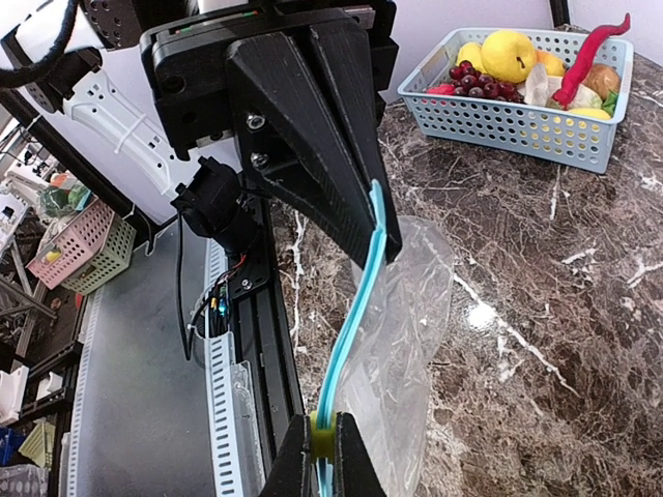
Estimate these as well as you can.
> i need the depth for the red chili @ [591, 52]
About 31.0 cm from the camera.
> I want to know how far pixel [46, 347] is from the camera.
Somewhere near 235.6 cm.
> So how far away from us is the blue basket @ [518, 129] in this picture?
The depth is 35.5 cm.
> How far back from pixel [511, 471] is pixel [309, 258] along the optical axis?
Just about 24.3 cm.
> pixel [65, 290] further from lens than pixel [469, 460]
yes
> I wonder if pixel [29, 171] is further away from the camera than pixel [89, 138].
yes
